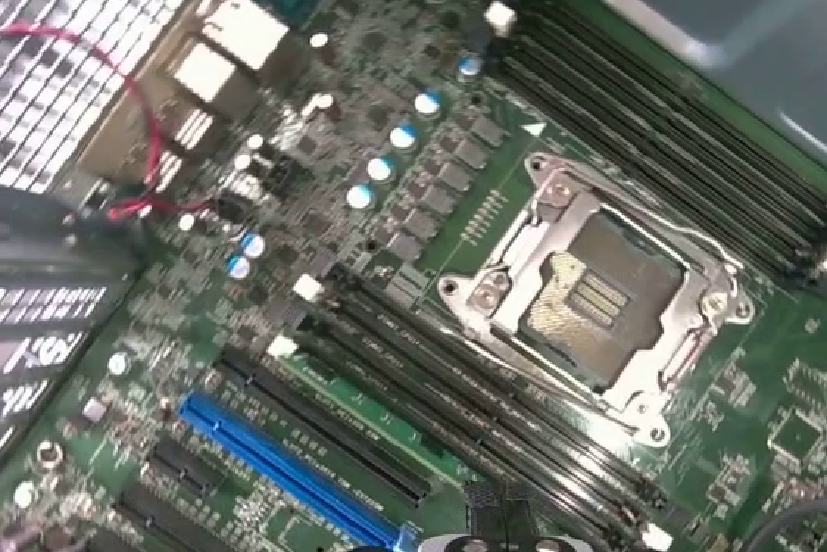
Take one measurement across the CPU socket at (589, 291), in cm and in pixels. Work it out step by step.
Actual span ≈ 8.4 cm
Edges: (504, 237), (697, 359)
Span in pixels = √((697 − 504)² + (359 − 237)²) = 228 px
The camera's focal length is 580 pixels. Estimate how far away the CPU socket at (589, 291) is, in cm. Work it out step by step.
Distance = focal length × actual span ÷ span in pixels = 580 × 8.4 ÷ 228 = 21.4 cm
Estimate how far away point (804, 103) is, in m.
0.199
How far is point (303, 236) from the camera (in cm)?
21.5
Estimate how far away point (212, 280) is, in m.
0.214
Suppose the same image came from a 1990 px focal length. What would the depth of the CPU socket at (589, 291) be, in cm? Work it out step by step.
Distance = focal length × actual span ÷ span in pixels = 1990 × 8.4 ÷ 228 = 73.3 cm
